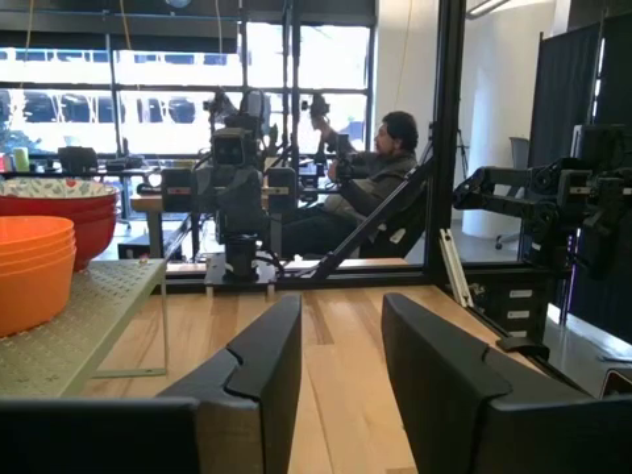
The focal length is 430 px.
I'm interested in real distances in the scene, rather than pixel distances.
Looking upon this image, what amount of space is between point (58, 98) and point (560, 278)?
421.8cm

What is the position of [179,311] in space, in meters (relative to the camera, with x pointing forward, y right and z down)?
(0.673, -0.218, 0.119)

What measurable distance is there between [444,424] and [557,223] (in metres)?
0.87

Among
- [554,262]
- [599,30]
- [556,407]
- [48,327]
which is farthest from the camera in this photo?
[599,30]

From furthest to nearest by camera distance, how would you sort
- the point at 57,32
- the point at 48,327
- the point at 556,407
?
the point at 57,32 → the point at 48,327 → the point at 556,407

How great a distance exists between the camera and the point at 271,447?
0.216ft

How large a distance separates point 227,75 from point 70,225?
376.0 centimetres

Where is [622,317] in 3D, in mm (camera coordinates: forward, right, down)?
(2338, 1666, 442)

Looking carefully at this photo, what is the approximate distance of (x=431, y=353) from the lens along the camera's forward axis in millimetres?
75

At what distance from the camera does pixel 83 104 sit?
375.1cm

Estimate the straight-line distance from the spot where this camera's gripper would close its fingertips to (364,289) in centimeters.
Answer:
68.4

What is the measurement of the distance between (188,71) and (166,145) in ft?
2.23

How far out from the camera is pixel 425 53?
386.1 centimetres

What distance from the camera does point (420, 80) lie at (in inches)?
153.75

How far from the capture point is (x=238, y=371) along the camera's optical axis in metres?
0.07

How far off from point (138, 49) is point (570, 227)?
3.87m

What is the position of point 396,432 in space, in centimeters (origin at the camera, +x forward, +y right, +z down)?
(40.0, 7.6, 18.4)

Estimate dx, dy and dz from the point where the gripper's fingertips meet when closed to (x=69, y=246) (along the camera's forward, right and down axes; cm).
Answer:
(20.3, -19.2, -1.3)

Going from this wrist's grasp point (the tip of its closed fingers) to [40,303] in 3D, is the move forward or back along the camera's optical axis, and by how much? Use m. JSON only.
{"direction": "forward", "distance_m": 0.187}

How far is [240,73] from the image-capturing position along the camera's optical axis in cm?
374.3

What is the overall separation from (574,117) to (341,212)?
4.602 ft

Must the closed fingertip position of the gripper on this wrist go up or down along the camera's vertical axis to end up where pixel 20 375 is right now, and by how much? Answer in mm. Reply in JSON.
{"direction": "down", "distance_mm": 59}

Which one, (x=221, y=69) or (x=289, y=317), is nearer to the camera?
(x=289, y=317)

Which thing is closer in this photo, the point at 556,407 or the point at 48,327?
the point at 556,407

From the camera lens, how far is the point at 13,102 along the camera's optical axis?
146.37 inches

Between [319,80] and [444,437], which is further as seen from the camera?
[319,80]

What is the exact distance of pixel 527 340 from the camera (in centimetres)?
57.1
